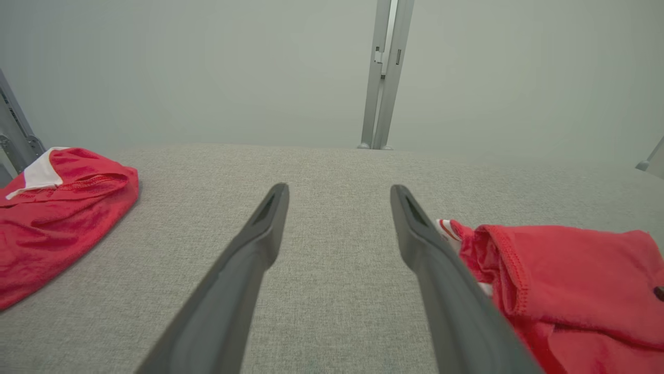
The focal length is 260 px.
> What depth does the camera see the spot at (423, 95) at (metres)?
0.681 m
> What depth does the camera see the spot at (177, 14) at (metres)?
0.576 m
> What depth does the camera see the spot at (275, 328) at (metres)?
0.179 m
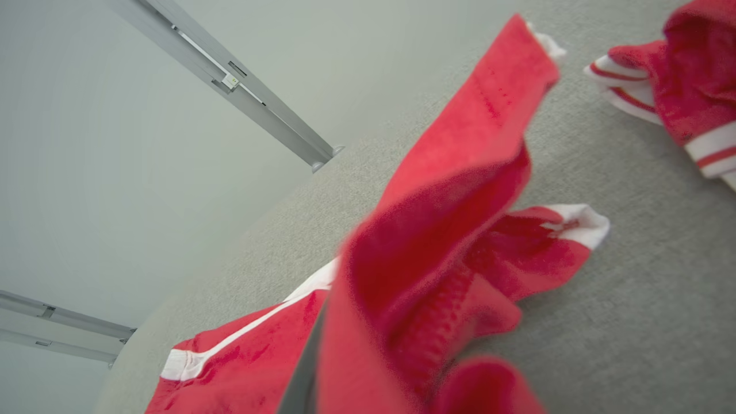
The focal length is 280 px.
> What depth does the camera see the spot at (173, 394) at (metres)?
0.177 m
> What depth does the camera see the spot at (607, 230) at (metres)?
0.119 m
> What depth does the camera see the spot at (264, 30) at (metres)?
0.488 m
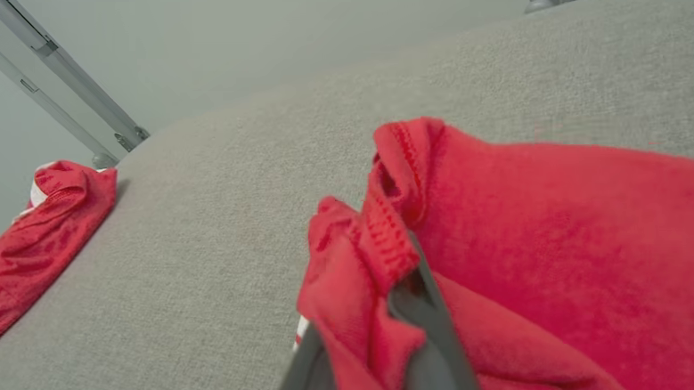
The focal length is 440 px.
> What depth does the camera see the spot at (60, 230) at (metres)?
0.416 m
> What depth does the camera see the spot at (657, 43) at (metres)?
0.227 m
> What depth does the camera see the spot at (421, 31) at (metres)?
0.694 m
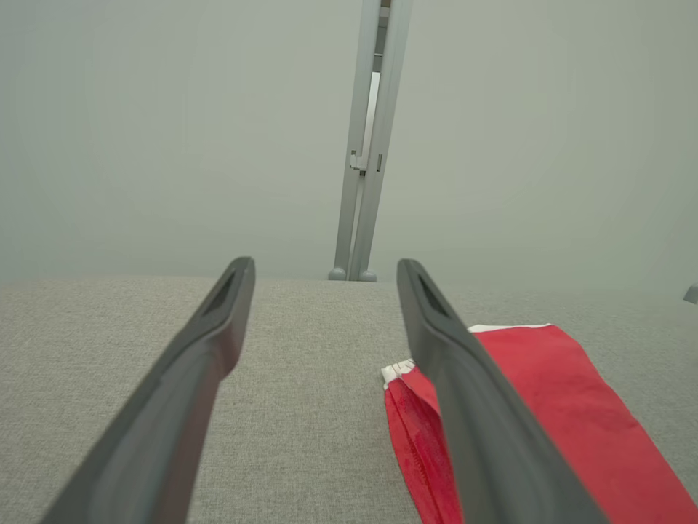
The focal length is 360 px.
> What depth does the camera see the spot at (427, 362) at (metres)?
0.091 m
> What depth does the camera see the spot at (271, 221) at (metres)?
0.741 m
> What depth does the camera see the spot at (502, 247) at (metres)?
0.853 m
